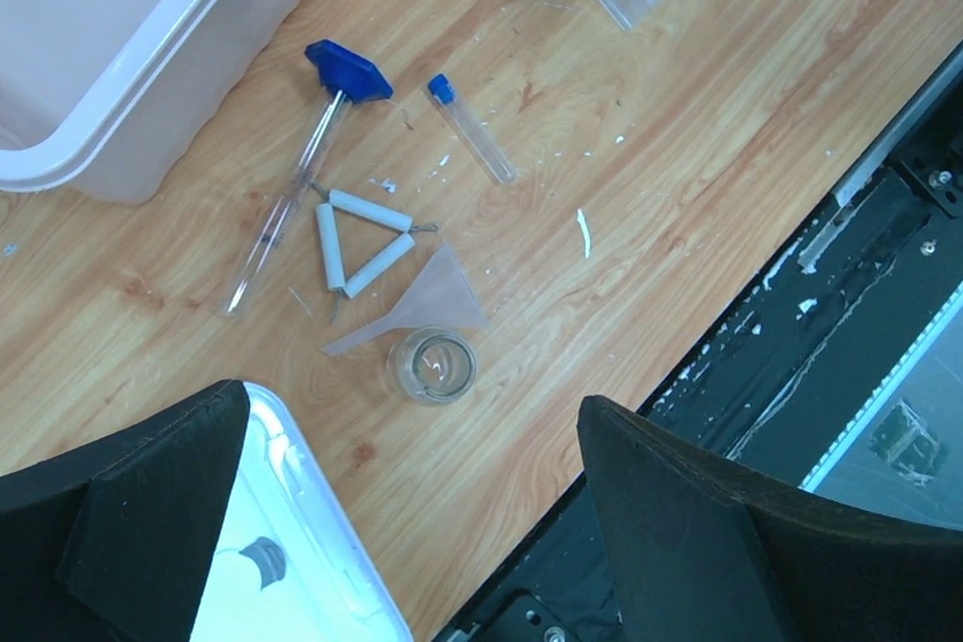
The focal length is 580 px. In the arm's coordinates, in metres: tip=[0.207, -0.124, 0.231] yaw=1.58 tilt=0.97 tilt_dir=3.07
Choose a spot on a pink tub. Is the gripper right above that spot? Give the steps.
Pink tub: pixel (36, 94)
Spot straight below the gripper: (374, 385)
Offset right in the image ~ -0.210 m
Offset up in the image ~ 0.172 m
Image right, in the arm's axes = (cos(yaw), sin(yaw)) = (cos(1.58), sin(1.58)) = (-0.009, 1.000)
Image up, in the arm's axes = (-sin(yaw), cos(yaw)) = (-1.000, -0.009)
Move = offset right * image right + offset up * image up = -0.210 * (-0.009, 1.000) + 0.172 * (-1.000, -0.009) = (-0.170, -0.212) m
New position = tip + move = (0.207, -0.124) + (-0.170, -0.212) = (0.037, -0.336) m
Length of the move = sqrt((-0.170)**2 + (-0.212)**2) = 0.272 m
Lined up (within 0.02 m)? 0.272 >= 0.02, so no
